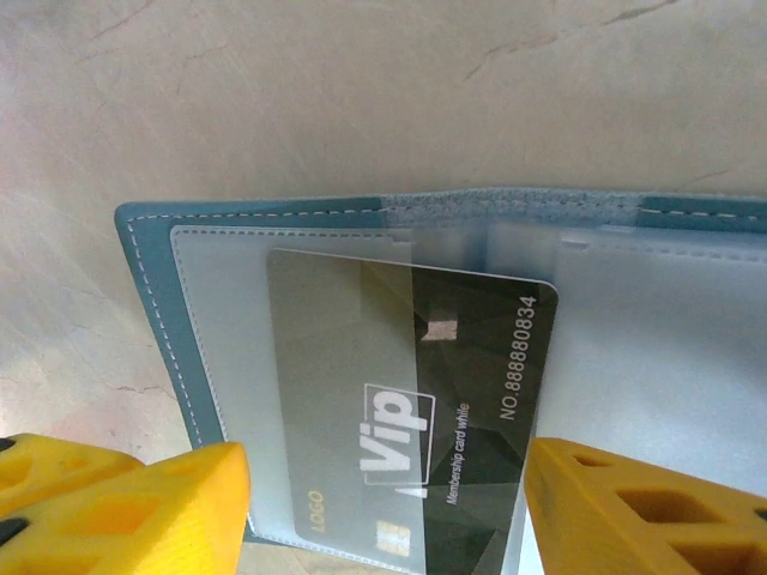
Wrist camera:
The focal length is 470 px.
In the gripper's camera frame: up or down to point at the credit card near (411, 364)?
up
Looking at the image, how far left or right of the fingertips is the credit card near (411, 364), in cm?
right 0.5
How far forward, along the gripper's axis, is the credit card near (411, 364) from the tips of the jaws, in cm?
0.7
